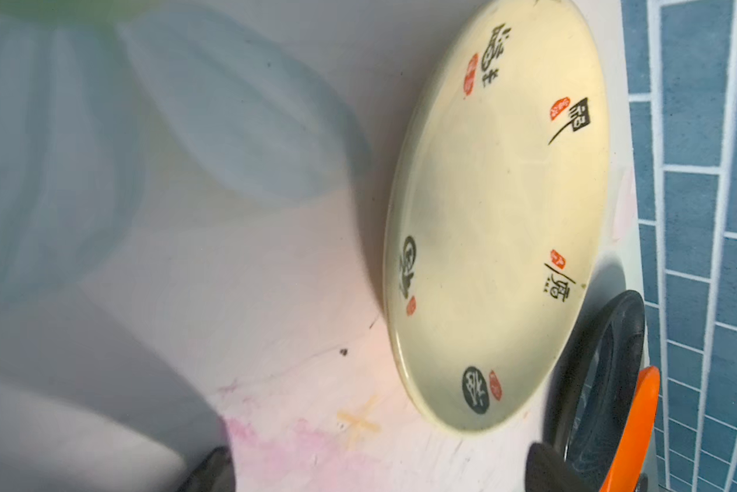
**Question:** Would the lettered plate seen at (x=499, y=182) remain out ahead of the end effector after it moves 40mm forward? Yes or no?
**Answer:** yes

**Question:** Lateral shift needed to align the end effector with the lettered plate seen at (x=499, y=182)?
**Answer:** That's 5.3cm right.

